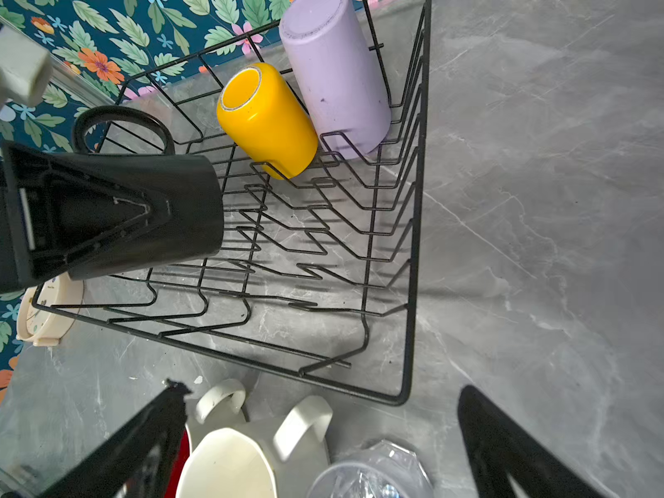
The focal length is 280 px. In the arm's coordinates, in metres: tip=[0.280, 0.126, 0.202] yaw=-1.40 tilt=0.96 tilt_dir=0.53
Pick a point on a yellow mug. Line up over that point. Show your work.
Yellow mug: at (267, 120)
Where the gripper would land: (374, 387)
Error right in the picture ≈ -0.088 m
Error up in the picture ≈ 0.221 m
Picture right, in the arm's axes = (cos(yaw), sin(yaw)) = (cos(-1.40), sin(-1.40)) = (0.170, -0.985)
Picture up, in the arm's axes = (-sin(yaw), cos(yaw)) = (0.985, 0.170)
Move = error right * picture right + error up * picture up = -0.088 * (0.170, -0.985) + 0.221 * (0.985, 0.170) = (0.203, 0.124) m
New position = tip + move = (0.280, 0.126) + (0.203, 0.124) = (0.483, 0.250) m
Length of the move = sqrt(0.203^2 + 0.124^2) = 0.238 m
Lined up already (within 0.02 m)? 0.238 >= 0.02, so no
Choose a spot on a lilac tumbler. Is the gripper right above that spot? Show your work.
Lilac tumbler: at (335, 82)
Where the gripper would land: (374, 387)
Error right in the picture ≈ -0.012 m
Error up in the picture ≈ 0.222 m
Picture right, in the arm's axes = (cos(yaw), sin(yaw)) = (cos(-1.40), sin(-1.40)) = (0.170, -0.985)
Picture up, in the arm's axes = (-sin(yaw), cos(yaw)) = (0.985, 0.170)
Move = error right * picture right + error up * picture up = -0.012 * (0.170, -0.985) + 0.222 * (0.985, 0.170) = (0.217, 0.050) m
New position = tip + move = (0.280, 0.126) + (0.217, 0.050) = (0.497, 0.176) m
Length of the move = sqrt(0.217^2 + 0.050^2) = 0.223 m
Lined up (within 0.02 m)? 0.223 >= 0.02, so no
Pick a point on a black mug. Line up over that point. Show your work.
Black mug: at (198, 224)
Where the gripper would land: (374, 387)
Error right in the picture ≈ -0.112 m
Error up in the picture ≈ 0.100 m
Picture right, in the arm's axes = (cos(yaw), sin(yaw)) = (cos(-1.40), sin(-1.40)) = (0.170, -0.985)
Picture up, in the arm's axes = (-sin(yaw), cos(yaw)) = (0.985, 0.170)
Move = error right * picture right + error up * picture up = -0.112 * (0.170, -0.985) + 0.100 * (0.985, 0.170) = (0.079, 0.127) m
New position = tip + move = (0.280, 0.126) + (0.079, 0.127) = (0.359, 0.253) m
Length of the move = sqrt(0.079^2 + 0.127^2) = 0.150 m
Lined up already (within 0.02 m)? 0.150 >= 0.02, so no
